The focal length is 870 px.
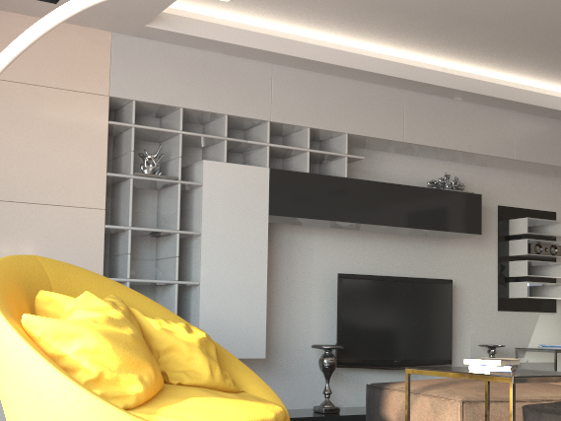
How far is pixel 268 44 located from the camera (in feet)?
18.8

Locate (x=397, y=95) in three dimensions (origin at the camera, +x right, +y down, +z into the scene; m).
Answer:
(0.88, -0.86, 6.51)

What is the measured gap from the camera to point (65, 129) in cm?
521

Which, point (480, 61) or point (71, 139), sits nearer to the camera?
point (71, 139)

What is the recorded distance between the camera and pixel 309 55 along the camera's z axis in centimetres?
588

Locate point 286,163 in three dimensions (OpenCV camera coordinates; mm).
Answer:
(44, -339, 6307)

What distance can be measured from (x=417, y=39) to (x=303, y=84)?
84 cm

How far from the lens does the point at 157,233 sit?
5529 mm

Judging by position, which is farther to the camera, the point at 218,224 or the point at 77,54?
the point at 218,224

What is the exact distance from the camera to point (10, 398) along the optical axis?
9.68 feet

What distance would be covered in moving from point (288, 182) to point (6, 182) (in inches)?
74.1

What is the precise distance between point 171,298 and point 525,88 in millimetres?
3465

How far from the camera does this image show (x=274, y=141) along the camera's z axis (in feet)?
20.9

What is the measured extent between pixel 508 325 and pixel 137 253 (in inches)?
134

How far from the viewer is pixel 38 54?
5.18 metres

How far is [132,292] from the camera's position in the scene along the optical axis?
4.18 m

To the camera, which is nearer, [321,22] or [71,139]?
[71,139]

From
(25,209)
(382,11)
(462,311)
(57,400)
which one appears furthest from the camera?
(462,311)

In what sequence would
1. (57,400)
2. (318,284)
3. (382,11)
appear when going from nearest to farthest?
1. (57,400)
2. (382,11)
3. (318,284)

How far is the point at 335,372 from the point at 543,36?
279 cm

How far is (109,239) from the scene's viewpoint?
222 inches

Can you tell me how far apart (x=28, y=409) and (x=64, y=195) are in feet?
8.03

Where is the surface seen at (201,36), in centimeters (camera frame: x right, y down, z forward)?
(-49, -108, 549)
